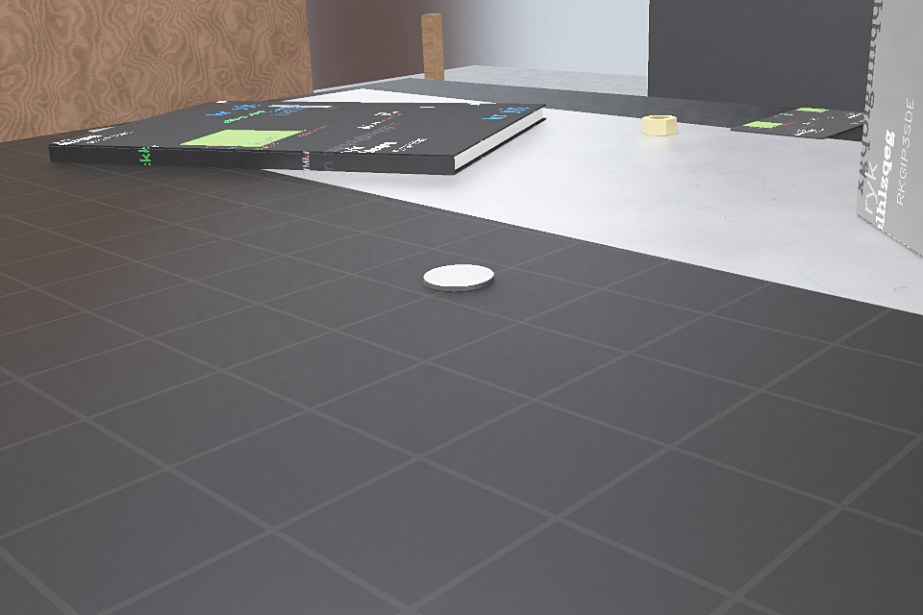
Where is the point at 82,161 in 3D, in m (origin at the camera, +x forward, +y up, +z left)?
(0.549, 0.078, 0.203)

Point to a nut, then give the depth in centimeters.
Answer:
[659,125], 54.9 centimeters

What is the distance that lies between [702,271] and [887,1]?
4.52 inches

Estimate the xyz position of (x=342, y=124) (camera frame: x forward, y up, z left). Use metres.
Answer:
(0.575, 0.103, 0.067)

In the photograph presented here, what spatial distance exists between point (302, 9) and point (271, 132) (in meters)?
0.421

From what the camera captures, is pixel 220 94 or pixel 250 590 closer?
pixel 250 590

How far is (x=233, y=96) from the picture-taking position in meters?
0.907

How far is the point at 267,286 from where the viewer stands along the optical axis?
1.083 feet

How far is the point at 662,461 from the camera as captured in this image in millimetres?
208

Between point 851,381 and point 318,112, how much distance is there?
1.443 ft

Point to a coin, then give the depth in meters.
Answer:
[459,278], 0.323 meters

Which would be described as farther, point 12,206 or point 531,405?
point 12,206

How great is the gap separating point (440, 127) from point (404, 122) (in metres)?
0.030

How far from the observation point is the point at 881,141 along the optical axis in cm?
35.5

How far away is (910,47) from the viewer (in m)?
0.329

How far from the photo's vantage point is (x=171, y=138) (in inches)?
21.78

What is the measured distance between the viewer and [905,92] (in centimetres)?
33.5

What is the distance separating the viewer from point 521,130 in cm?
57.9

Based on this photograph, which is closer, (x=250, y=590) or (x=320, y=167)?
(x=250, y=590)
